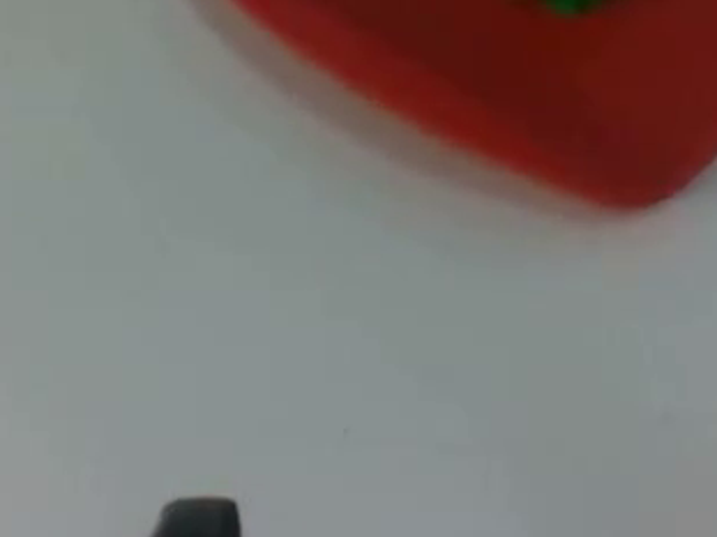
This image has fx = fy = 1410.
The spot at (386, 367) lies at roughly 0.48 metres from the camera.
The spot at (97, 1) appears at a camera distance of 0.60 metres.
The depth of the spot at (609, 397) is 0.48 metres.
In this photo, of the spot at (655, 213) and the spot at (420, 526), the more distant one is the spot at (655, 213).
